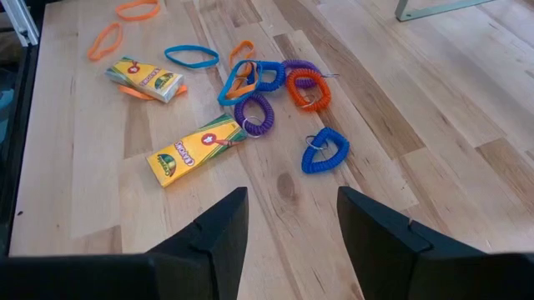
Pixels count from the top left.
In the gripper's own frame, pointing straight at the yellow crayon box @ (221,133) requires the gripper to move down.
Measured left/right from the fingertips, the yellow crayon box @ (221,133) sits 6.5 cm left.
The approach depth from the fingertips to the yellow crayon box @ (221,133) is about 17.2 cm.
